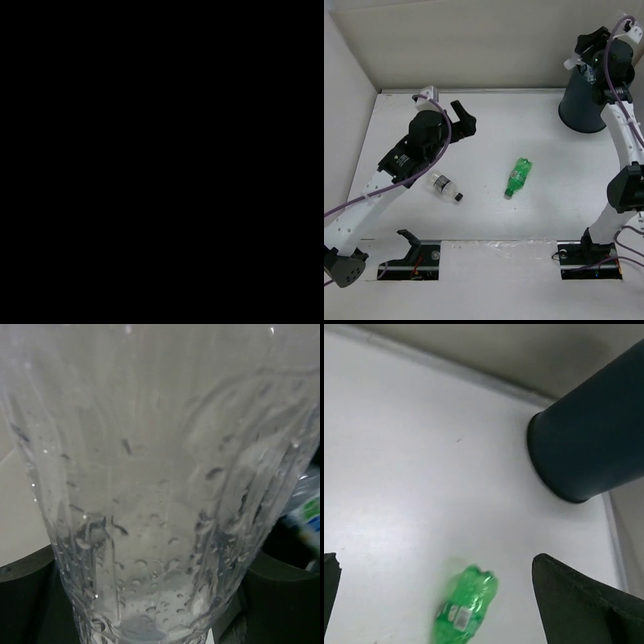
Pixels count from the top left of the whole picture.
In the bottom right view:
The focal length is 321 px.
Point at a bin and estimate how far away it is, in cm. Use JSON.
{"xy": [609, 430], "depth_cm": 54.6}
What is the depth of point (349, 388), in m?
0.514
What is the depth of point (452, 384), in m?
0.633
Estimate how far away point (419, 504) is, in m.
0.521
